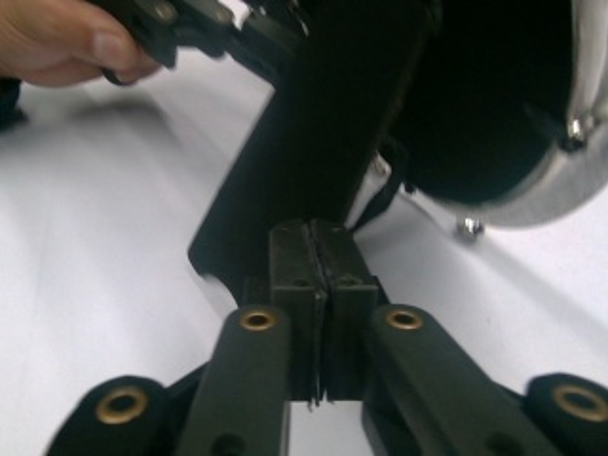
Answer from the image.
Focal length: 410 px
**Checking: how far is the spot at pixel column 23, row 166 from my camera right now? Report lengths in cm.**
22.9 cm

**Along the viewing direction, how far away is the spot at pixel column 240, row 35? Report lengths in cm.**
16.0 cm

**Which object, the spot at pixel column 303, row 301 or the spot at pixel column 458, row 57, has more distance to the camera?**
The spot at pixel column 458, row 57

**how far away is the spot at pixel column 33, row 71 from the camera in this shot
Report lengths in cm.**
20.5 cm

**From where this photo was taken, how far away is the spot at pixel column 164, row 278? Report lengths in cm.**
18.3 cm

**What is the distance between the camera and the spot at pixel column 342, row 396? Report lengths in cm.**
8.3 cm

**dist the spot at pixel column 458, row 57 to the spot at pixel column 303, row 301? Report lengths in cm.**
9.8 cm

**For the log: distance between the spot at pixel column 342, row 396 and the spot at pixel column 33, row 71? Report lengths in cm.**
22.5 cm

